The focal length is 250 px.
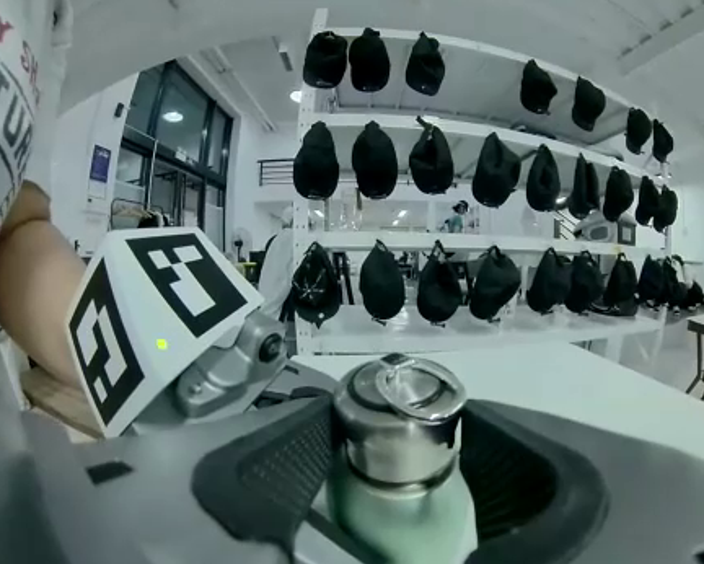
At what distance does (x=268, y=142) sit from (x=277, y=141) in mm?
256

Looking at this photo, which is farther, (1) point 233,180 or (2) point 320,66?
(1) point 233,180

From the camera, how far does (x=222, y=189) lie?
528.2 centimetres

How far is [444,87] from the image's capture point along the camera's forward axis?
977 mm

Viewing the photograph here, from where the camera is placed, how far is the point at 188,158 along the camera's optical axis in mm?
3979

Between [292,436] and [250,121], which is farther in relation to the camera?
[250,121]

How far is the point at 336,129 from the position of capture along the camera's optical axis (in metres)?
0.768

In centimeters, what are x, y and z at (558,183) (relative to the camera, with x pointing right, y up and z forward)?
(74.5, 37.0, 67.0)

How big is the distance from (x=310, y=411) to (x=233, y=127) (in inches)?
265.34

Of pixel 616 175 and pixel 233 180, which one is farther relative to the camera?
pixel 233 180

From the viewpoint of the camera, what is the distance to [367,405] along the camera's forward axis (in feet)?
0.325

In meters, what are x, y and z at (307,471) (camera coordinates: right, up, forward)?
(-0.021, -0.076, 0.087)

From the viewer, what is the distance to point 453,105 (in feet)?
3.692

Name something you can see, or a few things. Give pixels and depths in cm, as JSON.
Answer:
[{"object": "steel lid", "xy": [396, 423], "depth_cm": 8.9}]

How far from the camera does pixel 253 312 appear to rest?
137 mm

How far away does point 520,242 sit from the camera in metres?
0.755

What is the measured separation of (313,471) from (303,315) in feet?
2.392

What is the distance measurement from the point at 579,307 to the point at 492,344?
421 millimetres
